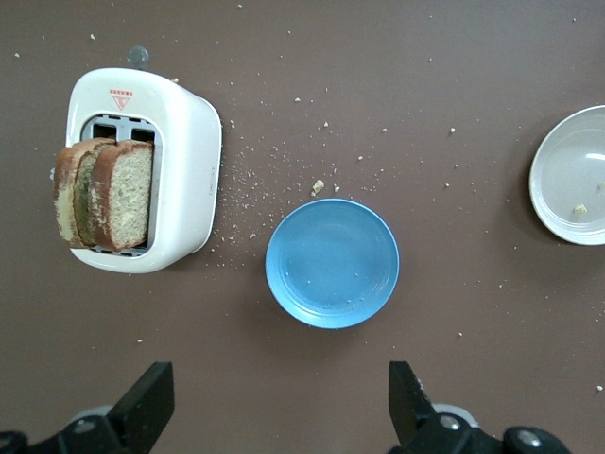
### Left or right of the gripper: the brown wholegrain bread slice @ (77, 160)?
left

### How do I get my jaws over to the white toaster? Need all three directions. I need it in cm.
16.7 to the left, 17.5 up and 23.1 forward

### How far does the hand need to go straight ahead to be even with the brown wholegrain bread slice @ (77, 160), in cm?
17.5

### Left or right of the claw is the blue plate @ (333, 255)?
right

### Distance of the blue plate from the lens, in cm?
55.9

